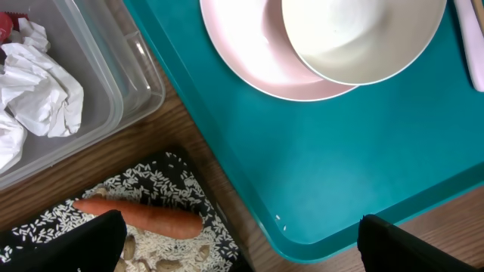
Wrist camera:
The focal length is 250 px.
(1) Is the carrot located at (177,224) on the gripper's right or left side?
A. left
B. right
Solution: A
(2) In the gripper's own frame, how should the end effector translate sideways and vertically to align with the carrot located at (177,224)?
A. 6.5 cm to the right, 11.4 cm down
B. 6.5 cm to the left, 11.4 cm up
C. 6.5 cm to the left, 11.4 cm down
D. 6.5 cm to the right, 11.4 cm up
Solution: C
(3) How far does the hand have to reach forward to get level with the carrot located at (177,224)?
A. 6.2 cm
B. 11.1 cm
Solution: B
